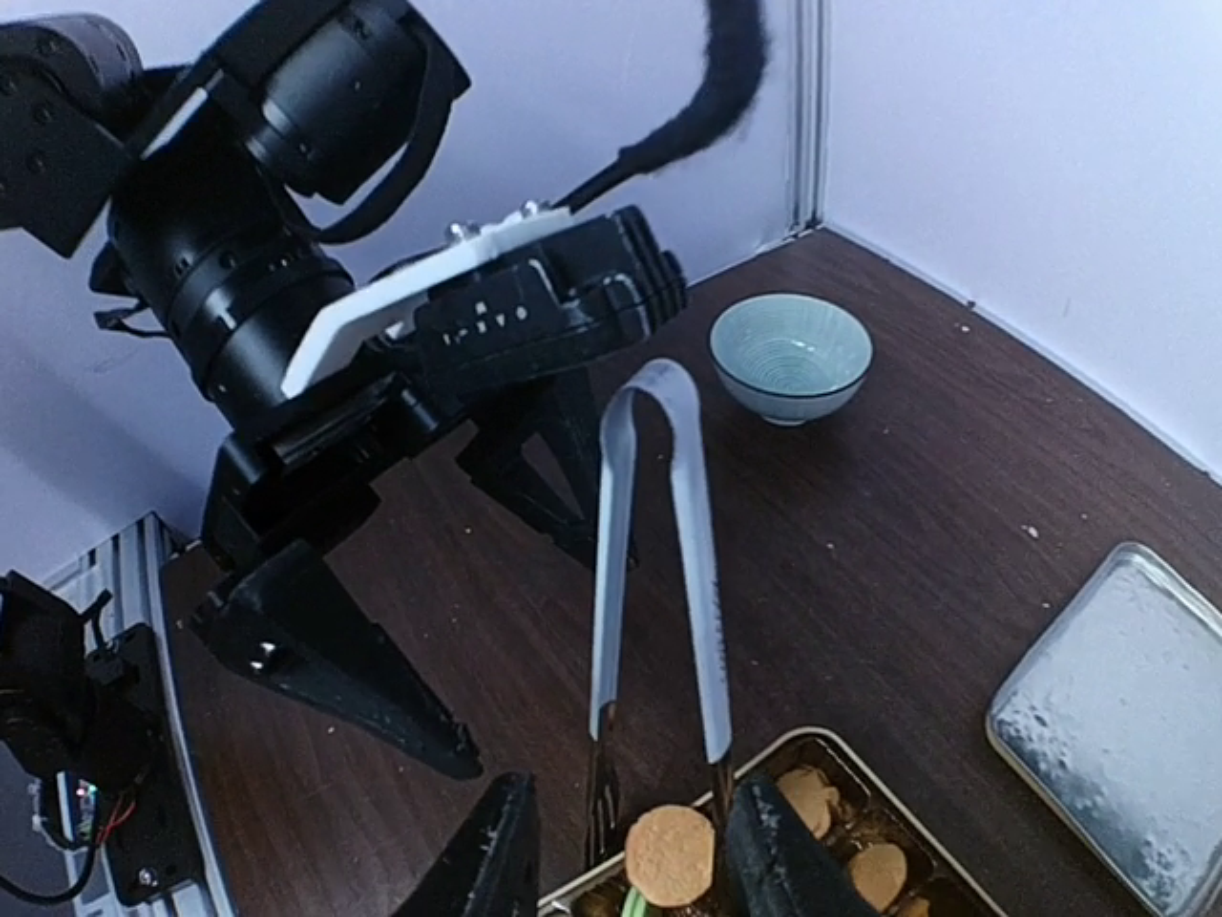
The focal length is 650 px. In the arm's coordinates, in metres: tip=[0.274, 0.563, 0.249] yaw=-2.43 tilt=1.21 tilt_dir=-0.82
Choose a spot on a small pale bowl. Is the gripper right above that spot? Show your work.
Small pale bowl: at (791, 354)
Spot straight below the gripper: (675, 902)
Gap right in the image: about 0.107 m
Gap up in the image: about 0.357 m
Image right, in the arm's axes = (cos(yaw), sin(yaw)) = (cos(-2.43), sin(-2.43)) = (-0.757, -0.653)
Image up, in the arm's axes = (-sin(yaw), cos(yaw)) = (0.653, -0.757)
Move = gap right * image right + gap up * image up = 0.107 * (-0.757, -0.653) + 0.357 * (0.653, -0.757) = (0.152, -0.340) m
Goal = tip + move = (0.274, 0.563) + (0.152, -0.340) = (0.426, 0.223) m
Length of the move = sqrt(0.152^2 + (-0.340)^2) = 0.372 m
Lined up (within 0.02 m)? 0.372 >= 0.02, so no
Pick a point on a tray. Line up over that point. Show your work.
Tray: at (881, 816)
Spot straight below the gripper: (675, 902)
Gap right in the image: about 0.089 m
Gap up in the image: about 0.028 m
Image right, in the arm's axes = (cos(yaw), sin(yaw)) = (cos(-2.43), sin(-2.43)) = (-0.757, -0.653)
Image up, in the arm's axes = (-sin(yaw), cos(yaw)) = (0.653, -0.757)
Move = gap right * image right + gap up * image up = 0.089 * (-0.757, -0.653) + 0.028 * (0.653, -0.757) = (-0.049, -0.079) m
Goal = tip + move = (0.274, 0.563) + (-0.049, -0.079) = (0.225, 0.484) m
Length of the move = sqrt((-0.049)^2 + (-0.079)^2) = 0.093 m
Lined up already (within 0.02 m)? 0.093 >= 0.02, so no
